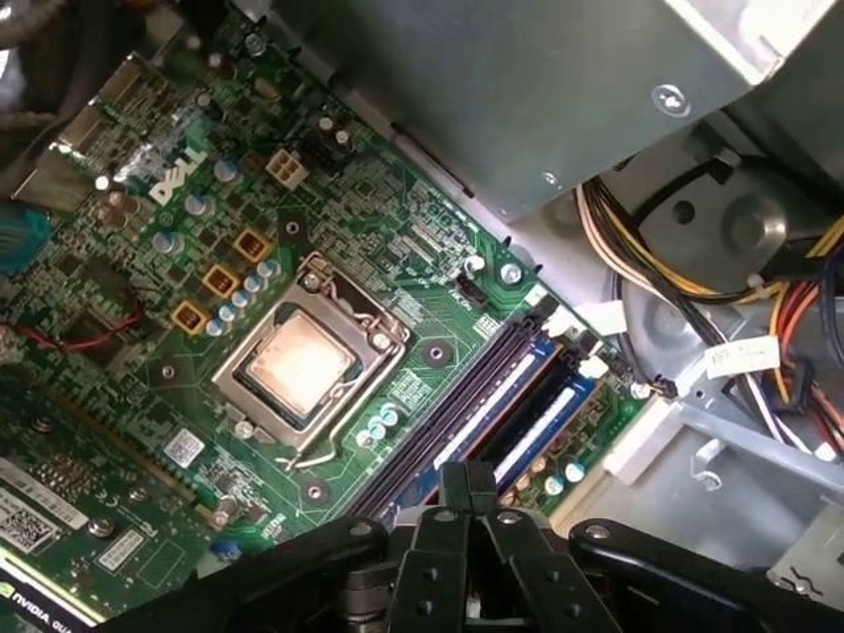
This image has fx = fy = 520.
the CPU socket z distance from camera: 20 centimetres
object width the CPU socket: 7 centimetres
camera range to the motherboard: 20 centimetres
